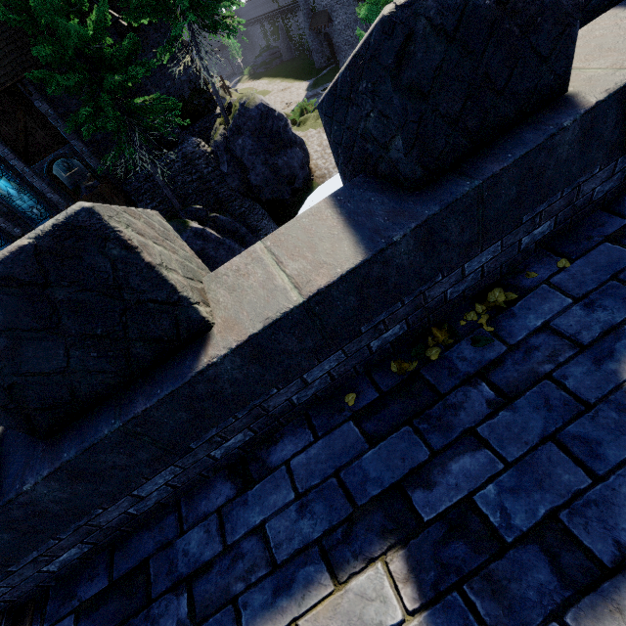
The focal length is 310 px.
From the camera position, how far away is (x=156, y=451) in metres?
2.14

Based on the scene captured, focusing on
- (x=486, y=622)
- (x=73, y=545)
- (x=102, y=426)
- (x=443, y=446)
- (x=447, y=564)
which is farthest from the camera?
(x=73, y=545)

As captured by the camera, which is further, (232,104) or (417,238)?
(232,104)

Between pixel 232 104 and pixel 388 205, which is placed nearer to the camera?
pixel 388 205

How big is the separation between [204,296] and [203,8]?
59.1 ft

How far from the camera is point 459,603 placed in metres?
1.62

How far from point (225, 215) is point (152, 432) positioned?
19.8 m

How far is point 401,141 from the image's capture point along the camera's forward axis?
1.94 meters

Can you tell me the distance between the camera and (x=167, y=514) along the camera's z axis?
254cm

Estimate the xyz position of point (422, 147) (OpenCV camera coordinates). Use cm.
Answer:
(69, -105, 198)

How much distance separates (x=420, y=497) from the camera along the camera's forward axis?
6.47 ft

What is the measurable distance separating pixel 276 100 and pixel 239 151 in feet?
119

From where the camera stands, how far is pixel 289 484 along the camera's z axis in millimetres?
2316

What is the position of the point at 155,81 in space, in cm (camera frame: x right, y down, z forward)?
(-970, -1420, 1922)

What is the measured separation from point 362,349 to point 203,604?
2.02 m

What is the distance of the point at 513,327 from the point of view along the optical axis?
7.89ft

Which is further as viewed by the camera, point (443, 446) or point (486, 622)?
point (443, 446)

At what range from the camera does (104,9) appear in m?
12.3

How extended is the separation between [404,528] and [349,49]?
5468cm

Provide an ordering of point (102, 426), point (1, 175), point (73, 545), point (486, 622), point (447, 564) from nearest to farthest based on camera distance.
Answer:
1. point (486, 622)
2. point (447, 564)
3. point (102, 426)
4. point (73, 545)
5. point (1, 175)

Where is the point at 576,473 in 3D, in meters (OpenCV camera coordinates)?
(1.48, 0.90, 1.76)

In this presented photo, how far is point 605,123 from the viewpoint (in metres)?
2.16

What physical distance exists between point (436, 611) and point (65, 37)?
18866 mm
